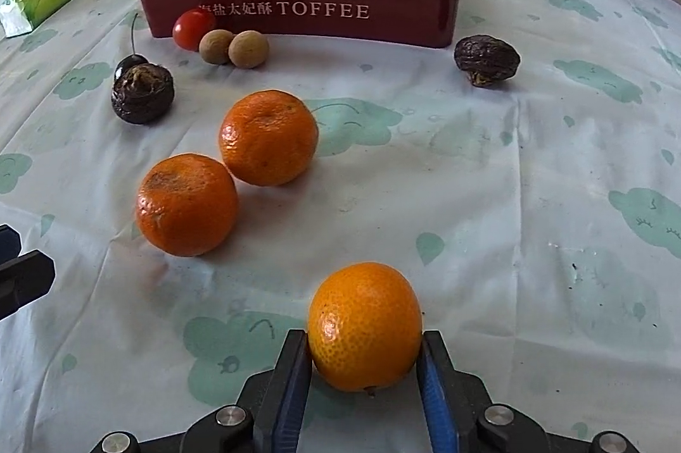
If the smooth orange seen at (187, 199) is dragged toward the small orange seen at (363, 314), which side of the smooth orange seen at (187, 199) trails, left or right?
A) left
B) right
A
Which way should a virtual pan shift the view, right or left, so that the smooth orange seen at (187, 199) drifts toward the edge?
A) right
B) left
A
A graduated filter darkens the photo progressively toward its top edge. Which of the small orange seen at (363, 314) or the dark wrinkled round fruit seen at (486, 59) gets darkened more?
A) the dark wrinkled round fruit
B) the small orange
A
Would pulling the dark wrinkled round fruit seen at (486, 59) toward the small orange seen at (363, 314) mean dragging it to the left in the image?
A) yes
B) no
A
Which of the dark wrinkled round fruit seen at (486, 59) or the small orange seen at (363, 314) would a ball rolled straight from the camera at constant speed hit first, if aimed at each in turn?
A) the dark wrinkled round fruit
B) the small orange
B
